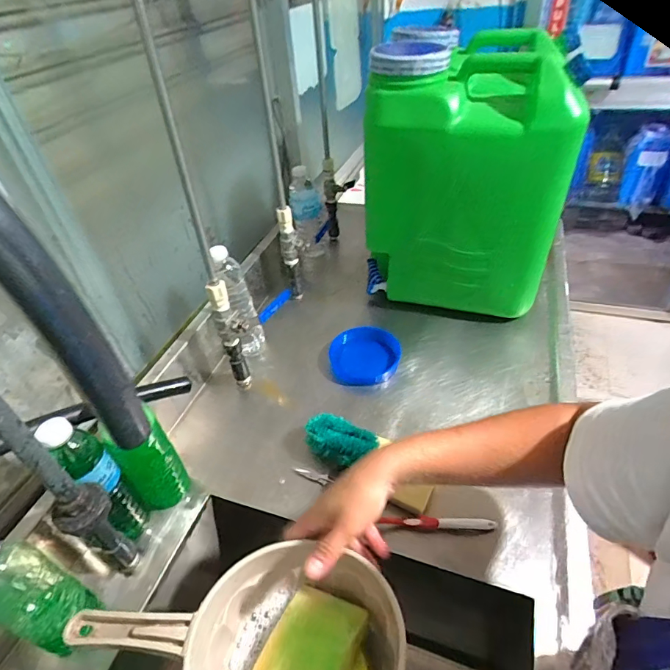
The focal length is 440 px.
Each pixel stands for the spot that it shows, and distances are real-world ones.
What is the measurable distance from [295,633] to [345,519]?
0.12 m

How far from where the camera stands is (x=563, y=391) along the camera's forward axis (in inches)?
27.36

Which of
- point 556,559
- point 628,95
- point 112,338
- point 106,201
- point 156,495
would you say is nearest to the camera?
point 556,559

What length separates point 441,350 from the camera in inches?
31.04

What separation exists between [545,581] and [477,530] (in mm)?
86

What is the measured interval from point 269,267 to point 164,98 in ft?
1.52

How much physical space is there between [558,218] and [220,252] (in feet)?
1.82

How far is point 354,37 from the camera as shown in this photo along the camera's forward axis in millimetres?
1288

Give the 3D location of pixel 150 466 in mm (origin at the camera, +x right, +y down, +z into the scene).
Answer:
(-229, 164, 543)

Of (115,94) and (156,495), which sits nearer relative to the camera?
(156,495)

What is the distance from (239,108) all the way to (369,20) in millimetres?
501

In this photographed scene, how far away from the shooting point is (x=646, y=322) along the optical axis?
79.90 inches

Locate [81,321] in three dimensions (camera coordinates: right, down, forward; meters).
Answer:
(-0.105, -0.006, 0.181)

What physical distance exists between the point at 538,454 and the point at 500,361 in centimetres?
35.2

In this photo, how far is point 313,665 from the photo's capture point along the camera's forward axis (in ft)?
1.24

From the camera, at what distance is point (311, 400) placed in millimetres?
721

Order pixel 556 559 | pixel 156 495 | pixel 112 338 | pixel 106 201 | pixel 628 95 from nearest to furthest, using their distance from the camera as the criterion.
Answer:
pixel 556 559 → pixel 156 495 → pixel 112 338 → pixel 106 201 → pixel 628 95

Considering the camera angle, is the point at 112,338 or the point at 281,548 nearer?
the point at 281,548

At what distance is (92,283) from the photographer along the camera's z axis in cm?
62.4

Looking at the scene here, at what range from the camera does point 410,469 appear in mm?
416

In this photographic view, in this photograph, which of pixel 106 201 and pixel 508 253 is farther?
pixel 106 201

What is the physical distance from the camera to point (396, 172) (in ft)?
2.34

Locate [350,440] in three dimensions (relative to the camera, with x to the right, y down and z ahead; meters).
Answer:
(0.022, 0.145, 0.600)
